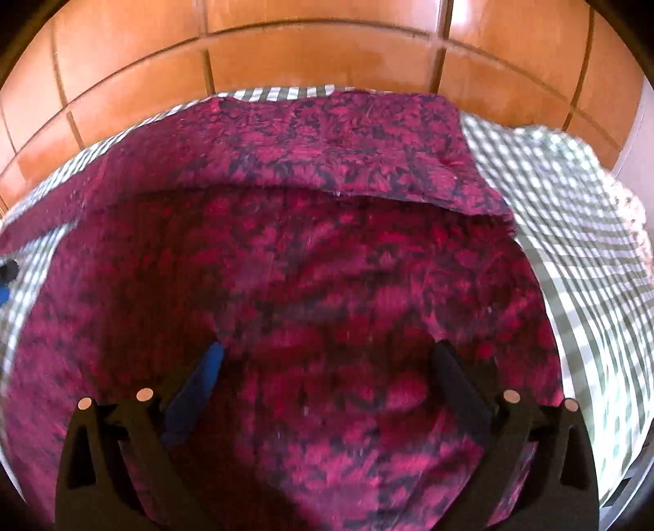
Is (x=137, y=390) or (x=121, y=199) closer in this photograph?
(x=137, y=390)

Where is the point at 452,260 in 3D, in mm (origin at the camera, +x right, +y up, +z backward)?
(70, 7, -126)

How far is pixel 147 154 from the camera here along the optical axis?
6.70 inches

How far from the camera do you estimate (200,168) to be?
0.13 meters

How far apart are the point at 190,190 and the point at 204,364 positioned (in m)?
0.12

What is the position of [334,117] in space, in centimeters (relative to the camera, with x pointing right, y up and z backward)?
(0.8, 12.9, -17.8)

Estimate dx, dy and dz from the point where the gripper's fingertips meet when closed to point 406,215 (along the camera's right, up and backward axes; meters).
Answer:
(0.045, 0.070, -0.006)

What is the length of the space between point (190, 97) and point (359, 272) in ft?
1.46

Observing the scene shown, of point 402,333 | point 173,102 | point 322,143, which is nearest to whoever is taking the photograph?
point 402,333

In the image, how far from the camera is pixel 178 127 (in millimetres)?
193

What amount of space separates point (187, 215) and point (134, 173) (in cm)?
9.9

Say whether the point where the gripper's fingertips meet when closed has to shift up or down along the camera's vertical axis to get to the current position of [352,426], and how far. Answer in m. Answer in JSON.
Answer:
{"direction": "down", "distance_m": 0.024}

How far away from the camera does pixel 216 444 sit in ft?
0.25

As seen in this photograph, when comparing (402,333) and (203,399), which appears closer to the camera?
(203,399)

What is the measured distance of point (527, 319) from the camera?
3.98 inches

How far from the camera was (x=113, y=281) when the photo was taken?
0.11 meters

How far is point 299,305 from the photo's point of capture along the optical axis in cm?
11.1

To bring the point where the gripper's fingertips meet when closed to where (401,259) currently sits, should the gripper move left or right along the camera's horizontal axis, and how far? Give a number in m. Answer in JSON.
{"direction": "right", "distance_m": 0.037}

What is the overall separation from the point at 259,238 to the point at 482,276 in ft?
0.41

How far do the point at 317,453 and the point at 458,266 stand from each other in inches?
4.55

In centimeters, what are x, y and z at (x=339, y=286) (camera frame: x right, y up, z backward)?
(0.7, -0.6, -11.3)

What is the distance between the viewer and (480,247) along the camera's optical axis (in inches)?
5.19

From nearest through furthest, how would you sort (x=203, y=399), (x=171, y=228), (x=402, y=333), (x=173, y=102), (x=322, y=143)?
(x=203, y=399), (x=402, y=333), (x=171, y=228), (x=322, y=143), (x=173, y=102)

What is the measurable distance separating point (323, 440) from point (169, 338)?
3.23 inches

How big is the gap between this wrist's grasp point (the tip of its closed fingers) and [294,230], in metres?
0.06

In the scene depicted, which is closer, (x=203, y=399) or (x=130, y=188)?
(x=203, y=399)

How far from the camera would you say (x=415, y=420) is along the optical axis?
3.36 inches
